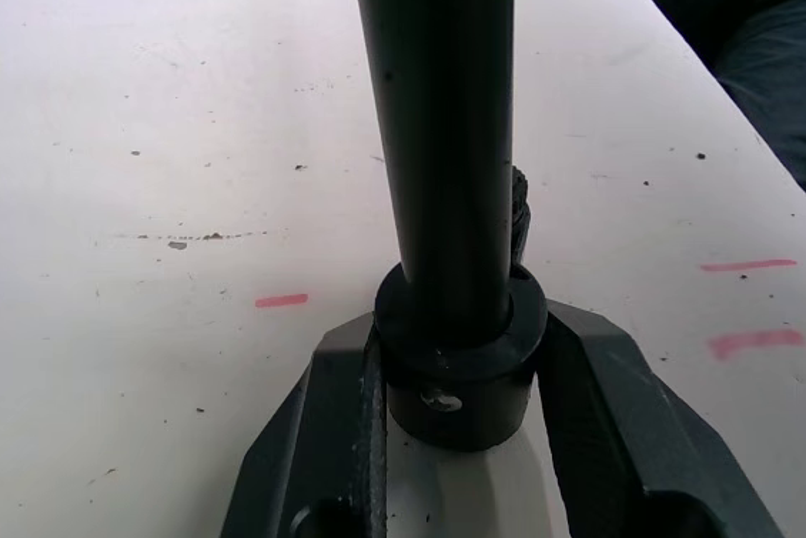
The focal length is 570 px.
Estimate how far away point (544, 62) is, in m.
0.188
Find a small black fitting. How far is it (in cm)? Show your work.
Pixel: (458, 398)
Endpoints: (383, 358), (531, 358)
Apparent span = 531 − 383 = 148 px
Real span ≈ 2.2 cm
Depth = focal length × real span / apparent span = 570 × 2.2 / 148 = 8.5 cm
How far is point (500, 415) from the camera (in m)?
0.088
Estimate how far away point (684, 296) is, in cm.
12.6
